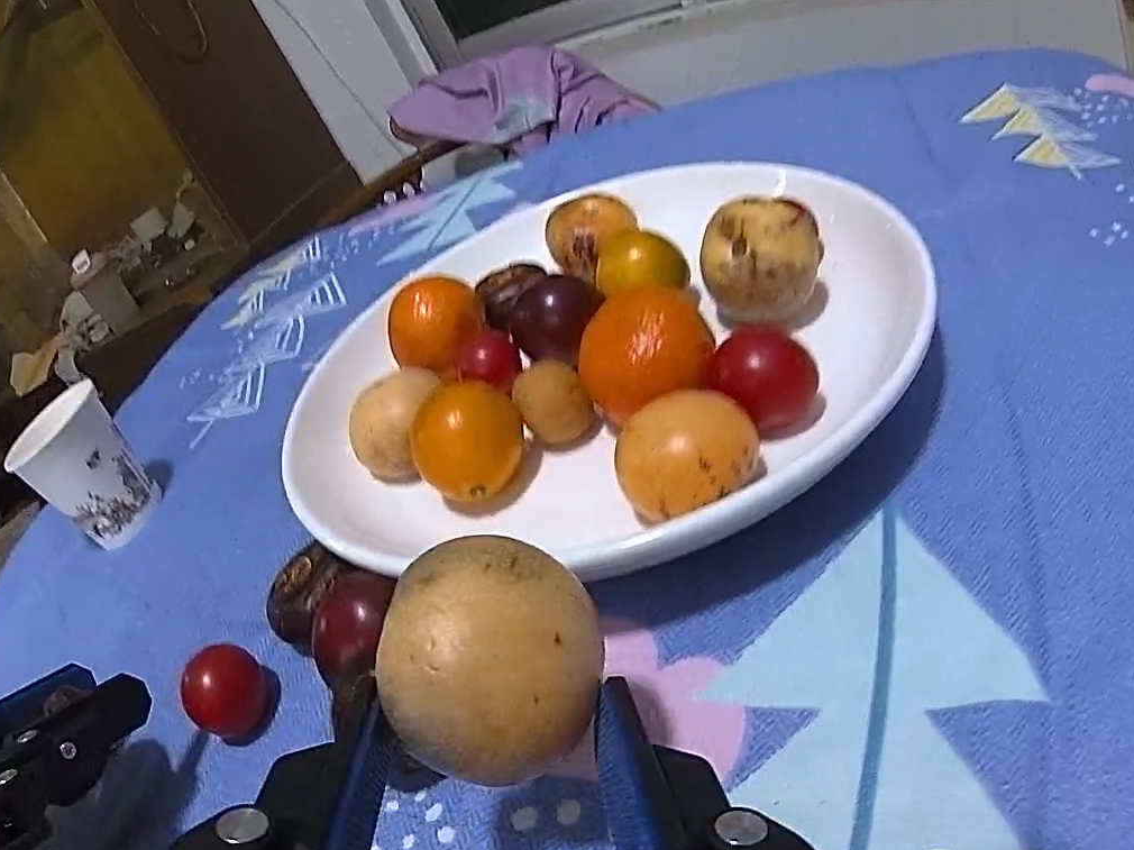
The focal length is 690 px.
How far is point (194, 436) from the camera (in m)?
0.427
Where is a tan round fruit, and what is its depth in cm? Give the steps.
Location: (487, 646)
Edges: (462, 778), (518, 541)
Apparent span = √((518 - 462)² + (778 - 541)²) = 244 px
Physical span ≈ 4.5 cm
Distance = focal length · physical span / apparent span = 690 · 4.5 / 244 = 12.7 cm
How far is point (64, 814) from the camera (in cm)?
23.1
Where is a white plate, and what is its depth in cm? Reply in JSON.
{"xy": [868, 336], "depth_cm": 20.4}
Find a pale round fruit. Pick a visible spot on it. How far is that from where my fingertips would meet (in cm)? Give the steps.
Where the fingertips would meet: pixel (500, 713), depth ≈ 12.9 cm
Pale round fruit: pixel (381, 418), depth ≈ 25.1 cm
Forward = object depth - fingertip depth = 25.1 - 12.9 = 12.2 cm
Right of the fingertips ≈ -4.3 cm
Down from the fingertips ≈ -7.5 cm
Straight-line distance = √(forward² + right² + down²) = √(12.2² + (-4.3)² + (-7.5)²) = 15.0 cm
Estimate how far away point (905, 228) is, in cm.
19.6
